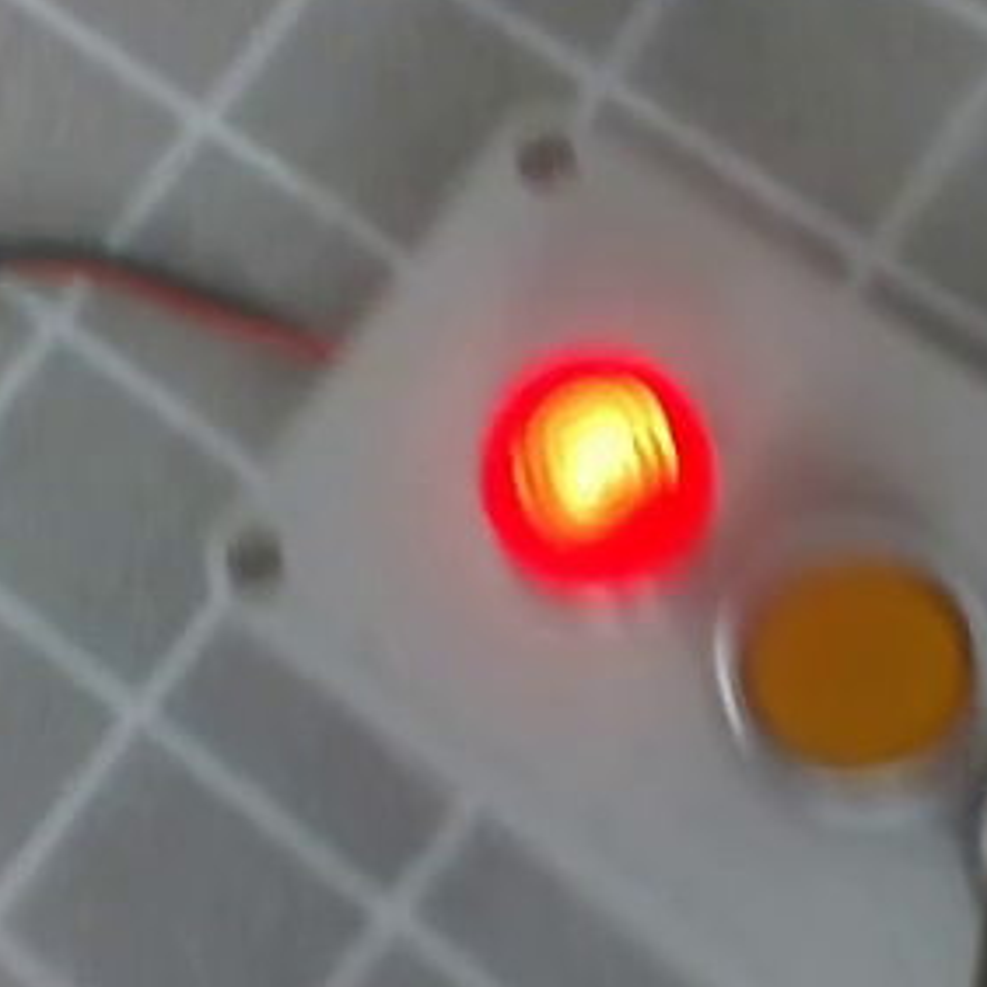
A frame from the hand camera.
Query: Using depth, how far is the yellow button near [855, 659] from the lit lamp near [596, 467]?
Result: 35 millimetres
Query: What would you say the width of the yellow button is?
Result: 24 millimetres
